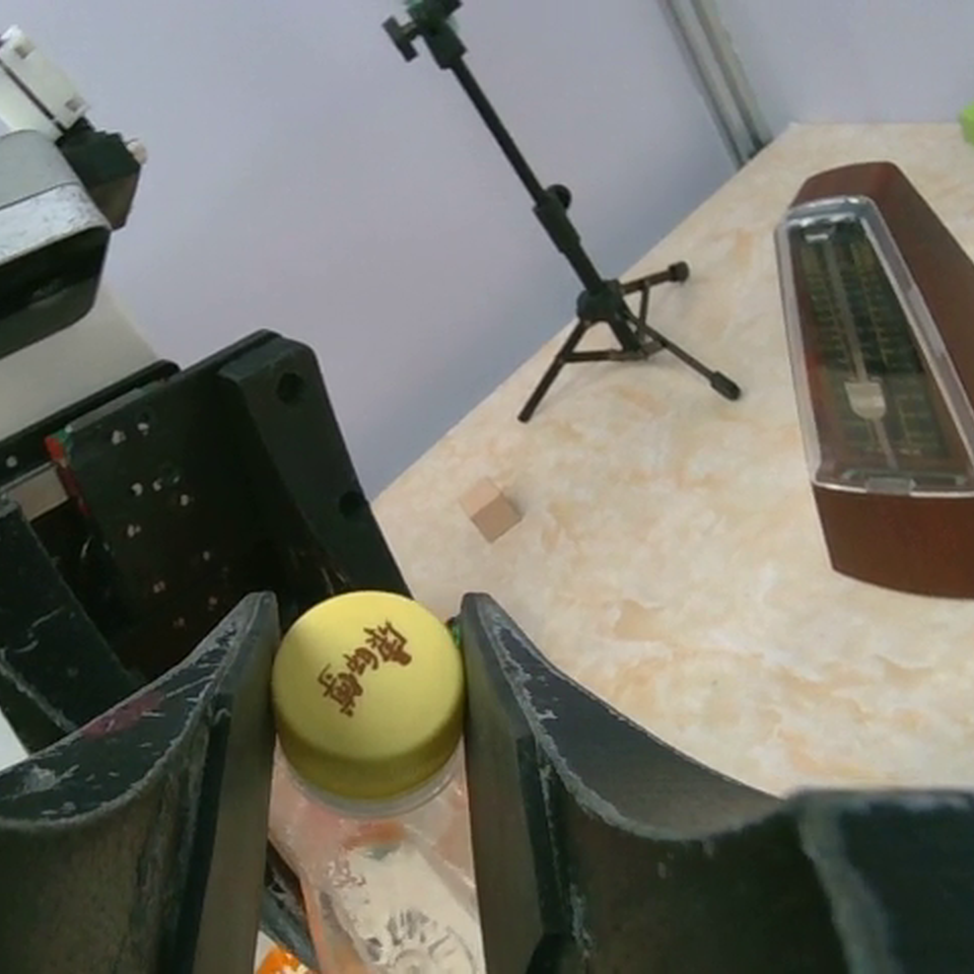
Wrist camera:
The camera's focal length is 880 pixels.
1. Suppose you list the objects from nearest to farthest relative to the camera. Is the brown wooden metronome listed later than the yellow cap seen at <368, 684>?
yes
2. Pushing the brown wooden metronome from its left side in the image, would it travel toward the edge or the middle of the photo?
the edge
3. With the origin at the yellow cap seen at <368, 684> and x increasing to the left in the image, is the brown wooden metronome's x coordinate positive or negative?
negative
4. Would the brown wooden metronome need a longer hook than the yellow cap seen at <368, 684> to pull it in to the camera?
yes
